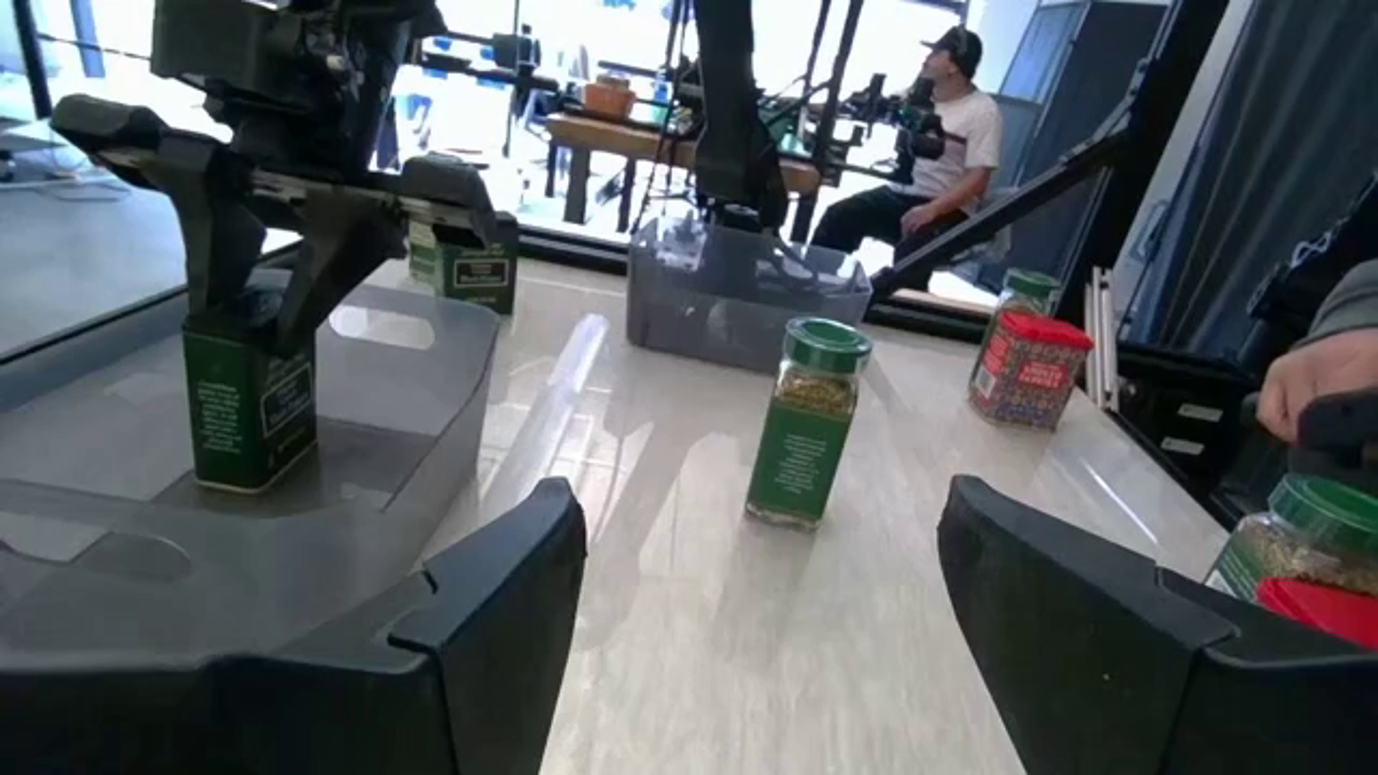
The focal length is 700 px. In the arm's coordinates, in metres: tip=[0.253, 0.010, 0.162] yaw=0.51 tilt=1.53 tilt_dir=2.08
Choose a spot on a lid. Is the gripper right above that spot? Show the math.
Lid: pixel (825, 345)
Where the gripper would land: below the picture
Gap right in the picture ≈ 0.067 m
Gap up in the picture ≈ 0.261 m
Picture right, in the arm's axes = (cos(yaw), sin(yaw)) = (cos(0.51), sin(0.51)) = (0.873, 0.488)
Picture up, in the arm's axes = (-sin(yaw), cos(yaw)) = (-0.488, 0.873)
Move = gap right * picture right + gap up * picture up = 0.067 * (0.873, 0.488) + 0.261 * (-0.488, 0.873) = (-0.069, 0.261) m
Target = tip + move = (0.253, 0.010) + (-0.069, 0.261) = (0.184, 0.271) m
Distance to move = sqrt((-0.069)^2 + 0.261^2) = 0.270 m
Lined up (within 0.02 m)? 0.270 >= 0.02, so no
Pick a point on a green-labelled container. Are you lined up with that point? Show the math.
Green-labelled container: pixel (810, 410)
Where the gripper would land: below the picture
Gap right in the picture ≈ 0.069 m
Gap up in the picture ≈ 0.264 m
Picture right, in the arm's axes = (cos(yaw), sin(yaw)) = (cos(0.51), sin(0.51)) = (0.873, 0.488)
Picture up, in the arm's axes = (-sin(yaw), cos(yaw)) = (-0.488, 0.873)
Move = gap right * picture right + gap up * picture up = 0.069 * (0.873, 0.488) + 0.264 * (-0.488, 0.873) = (-0.069, 0.264) m
Target = tip + move = (0.253, 0.010) + (-0.069, 0.264) = (0.184, 0.274) m
Distance to move = sqrt((-0.069)^2 + 0.264^2) = 0.273 m
Lined up (within 0.02 m)? 0.273 >= 0.02, so no
